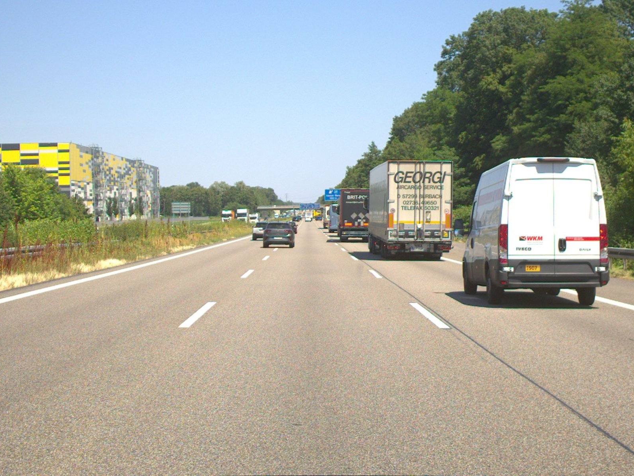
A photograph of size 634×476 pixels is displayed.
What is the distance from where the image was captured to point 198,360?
49.9 ft

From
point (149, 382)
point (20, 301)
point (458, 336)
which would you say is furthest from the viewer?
point (20, 301)

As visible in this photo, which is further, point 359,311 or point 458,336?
point 359,311

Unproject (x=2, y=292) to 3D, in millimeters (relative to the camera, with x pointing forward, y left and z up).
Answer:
(28910, 6683, -1149)

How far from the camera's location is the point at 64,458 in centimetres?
887

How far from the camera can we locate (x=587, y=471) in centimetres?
851

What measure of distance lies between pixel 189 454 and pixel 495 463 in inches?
79.6

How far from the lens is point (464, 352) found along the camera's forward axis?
16.2 meters

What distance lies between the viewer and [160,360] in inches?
598

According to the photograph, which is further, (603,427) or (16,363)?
(16,363)

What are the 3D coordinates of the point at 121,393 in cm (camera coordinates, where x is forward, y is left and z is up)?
(1237, 178, -140)

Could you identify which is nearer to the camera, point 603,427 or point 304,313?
point 603,427

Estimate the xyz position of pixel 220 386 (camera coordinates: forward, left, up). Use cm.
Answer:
(1283, 91, -139)

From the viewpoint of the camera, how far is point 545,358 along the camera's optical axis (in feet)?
51.0

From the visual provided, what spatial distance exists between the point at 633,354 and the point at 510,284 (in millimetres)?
7658

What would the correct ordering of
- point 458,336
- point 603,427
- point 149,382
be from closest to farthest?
point 603,427
point 149,382
point 458,336

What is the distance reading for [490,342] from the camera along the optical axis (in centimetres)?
1750

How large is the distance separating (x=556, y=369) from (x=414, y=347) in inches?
109

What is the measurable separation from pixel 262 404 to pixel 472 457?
3.00m

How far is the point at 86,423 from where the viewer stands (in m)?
10.6

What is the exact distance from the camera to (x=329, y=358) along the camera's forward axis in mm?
15523

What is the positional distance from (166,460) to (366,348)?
26.2 ft

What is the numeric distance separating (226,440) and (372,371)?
15.1ft
